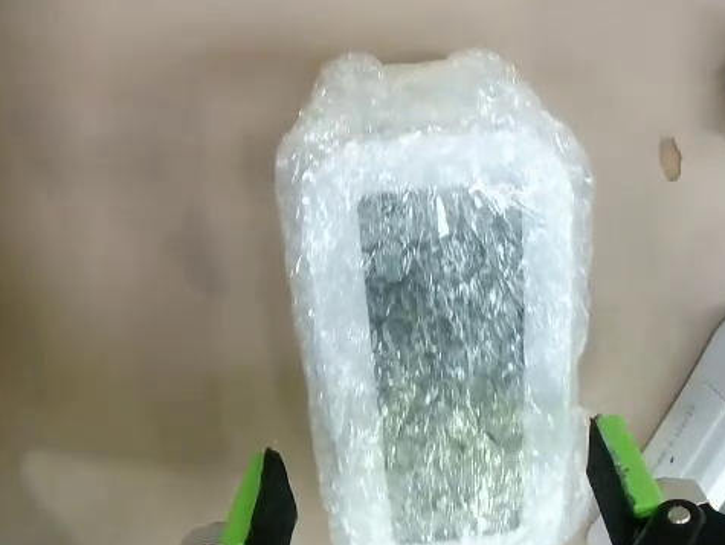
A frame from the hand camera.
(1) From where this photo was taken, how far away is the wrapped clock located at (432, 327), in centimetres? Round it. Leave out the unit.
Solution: 15
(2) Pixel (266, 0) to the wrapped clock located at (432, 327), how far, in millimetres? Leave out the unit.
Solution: 126
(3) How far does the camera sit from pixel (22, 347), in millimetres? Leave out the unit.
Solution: 208
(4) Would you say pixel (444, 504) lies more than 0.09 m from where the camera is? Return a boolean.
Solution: true
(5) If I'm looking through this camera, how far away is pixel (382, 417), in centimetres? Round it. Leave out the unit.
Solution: 16
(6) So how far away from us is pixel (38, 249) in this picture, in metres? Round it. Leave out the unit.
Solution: 0.20
